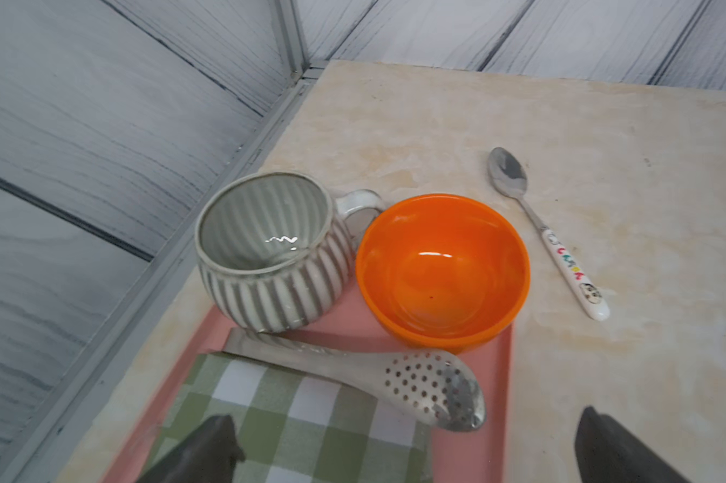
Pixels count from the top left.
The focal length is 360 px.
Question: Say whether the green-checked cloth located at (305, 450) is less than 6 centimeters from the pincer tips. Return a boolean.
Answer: false

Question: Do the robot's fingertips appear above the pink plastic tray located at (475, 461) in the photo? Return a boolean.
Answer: True.

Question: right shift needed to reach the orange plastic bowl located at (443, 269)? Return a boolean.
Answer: true

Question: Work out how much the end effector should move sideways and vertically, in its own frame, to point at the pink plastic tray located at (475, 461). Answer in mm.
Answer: The sideways and vertical offset from the gripper's axis to the pink plastic tray located at (475, 461) is 46 millimeters to the right and 126 millimeters down.

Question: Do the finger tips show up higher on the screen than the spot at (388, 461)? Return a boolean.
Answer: True.

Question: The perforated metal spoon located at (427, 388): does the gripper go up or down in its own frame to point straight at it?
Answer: It's down in the gripper's frame.

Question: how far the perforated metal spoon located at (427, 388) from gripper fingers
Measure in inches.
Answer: 3.8 inches in a straight line.

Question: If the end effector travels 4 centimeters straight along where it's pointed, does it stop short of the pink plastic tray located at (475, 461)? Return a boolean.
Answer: true

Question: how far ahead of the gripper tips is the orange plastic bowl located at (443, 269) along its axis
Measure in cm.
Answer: That'd be 16.5 centimeters.

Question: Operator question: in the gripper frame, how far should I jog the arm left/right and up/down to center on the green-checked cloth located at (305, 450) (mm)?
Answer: Shift 50 millimeters to the left and 106 millimeters down.

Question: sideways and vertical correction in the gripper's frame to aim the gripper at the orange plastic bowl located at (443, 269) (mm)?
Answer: In the gripper frame, pointing the fingers straight at the orange plastic bowl located at (443, 269) calls for a shift of 34 millimeters to the right and 66 millimeters down.

